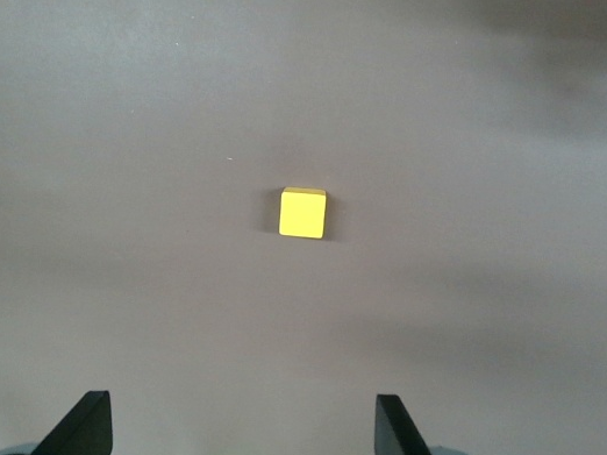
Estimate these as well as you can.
Prompt: Operator question: is the yellow block on the right of the gripper?
(a) No
(b) Yes
Response: b

Prompt: What is the forward (approach-axis) distance from the jaw tips to the yellow block?
(a) 0.16m
(b) 0.24m
(c) 0.52m
(d) 0.35m
Response: d

Prompt: camera image wise should i go up or down to be aiming at the yellow block
(a) down
(b) up
Response: b

